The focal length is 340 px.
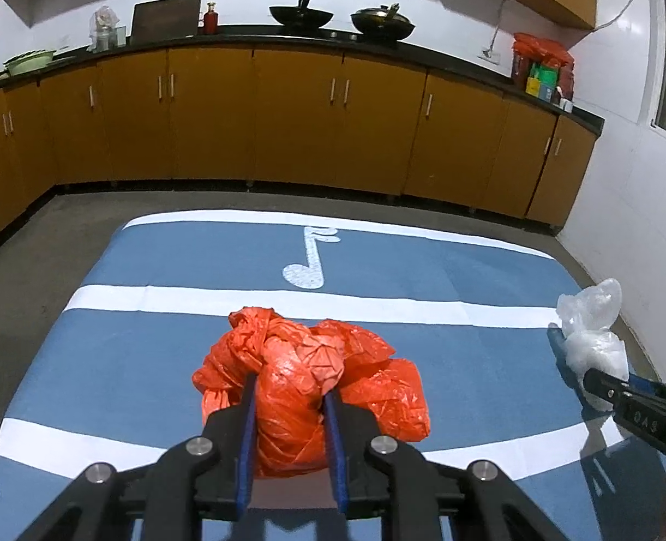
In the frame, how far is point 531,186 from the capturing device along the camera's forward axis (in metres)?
1.656

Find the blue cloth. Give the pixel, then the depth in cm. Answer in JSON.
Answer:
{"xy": [118, 358], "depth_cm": 18.2}

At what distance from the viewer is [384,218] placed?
1.571 meters

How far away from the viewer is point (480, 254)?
37.0 centimetres

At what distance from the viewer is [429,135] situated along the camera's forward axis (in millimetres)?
1479

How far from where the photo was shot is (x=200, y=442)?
0.223ft

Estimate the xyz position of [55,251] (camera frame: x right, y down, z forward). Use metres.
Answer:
(-1.121, -0.109, 1.028)

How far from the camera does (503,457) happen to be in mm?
169

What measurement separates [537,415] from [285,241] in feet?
0.885

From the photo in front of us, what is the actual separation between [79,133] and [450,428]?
1.883 meters

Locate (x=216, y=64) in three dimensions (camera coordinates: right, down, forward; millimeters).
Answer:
(-467, -913, 1195)

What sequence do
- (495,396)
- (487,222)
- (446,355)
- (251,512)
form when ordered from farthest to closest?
(487,222) → (446,355) → (495,396) → (251,512)

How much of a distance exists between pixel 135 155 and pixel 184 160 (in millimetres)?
261

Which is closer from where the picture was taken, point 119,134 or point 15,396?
point 15,396

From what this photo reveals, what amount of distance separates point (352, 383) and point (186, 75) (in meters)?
1.546

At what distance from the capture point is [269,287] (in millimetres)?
265

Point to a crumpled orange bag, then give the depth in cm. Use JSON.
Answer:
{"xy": [309, 380], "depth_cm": 10.0}

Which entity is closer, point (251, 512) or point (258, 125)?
point (251, 512)

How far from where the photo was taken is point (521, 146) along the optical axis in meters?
1.510
